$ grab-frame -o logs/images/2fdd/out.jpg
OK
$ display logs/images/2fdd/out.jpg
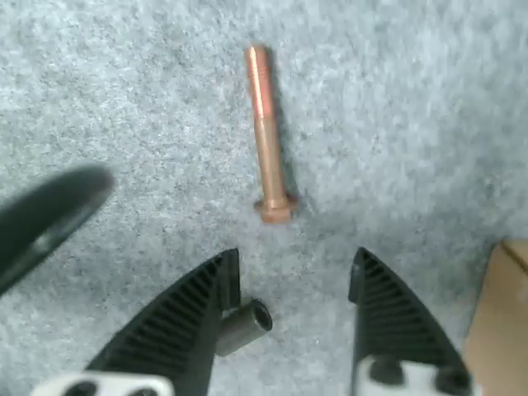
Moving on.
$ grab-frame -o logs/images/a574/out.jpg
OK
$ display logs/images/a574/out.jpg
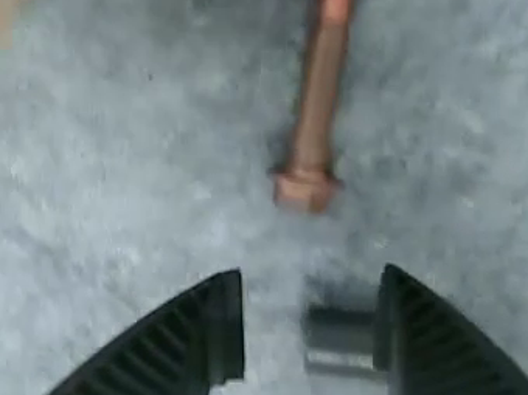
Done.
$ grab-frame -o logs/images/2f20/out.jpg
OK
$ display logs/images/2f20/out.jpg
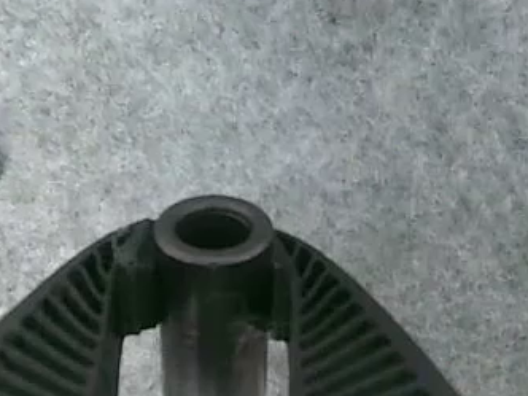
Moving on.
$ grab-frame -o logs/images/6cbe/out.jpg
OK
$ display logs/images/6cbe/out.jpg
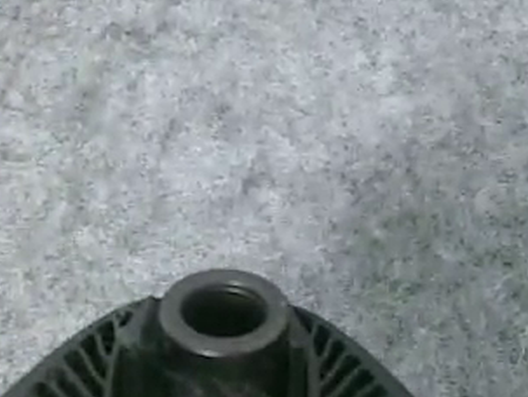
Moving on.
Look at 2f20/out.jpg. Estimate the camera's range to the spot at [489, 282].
That's 217 millimetres.
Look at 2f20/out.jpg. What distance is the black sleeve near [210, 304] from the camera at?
Somewhere near 120 millimetres.
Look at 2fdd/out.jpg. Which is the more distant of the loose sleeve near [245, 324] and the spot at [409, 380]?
The loose sleeve near [245, 324] lies farther out.
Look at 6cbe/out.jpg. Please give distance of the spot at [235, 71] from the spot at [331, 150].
approx 40 millimetres
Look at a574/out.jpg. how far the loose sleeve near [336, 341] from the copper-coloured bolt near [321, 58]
~74 millimetres
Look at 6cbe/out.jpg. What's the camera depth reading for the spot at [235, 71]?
Depth: 243 millimetres.
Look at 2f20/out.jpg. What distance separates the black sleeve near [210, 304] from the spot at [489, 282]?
~123 millimetres
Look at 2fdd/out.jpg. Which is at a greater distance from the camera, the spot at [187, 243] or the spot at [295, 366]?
The spot at [295, 366] is further away.
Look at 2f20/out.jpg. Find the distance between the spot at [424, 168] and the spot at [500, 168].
22 millimetres or so.
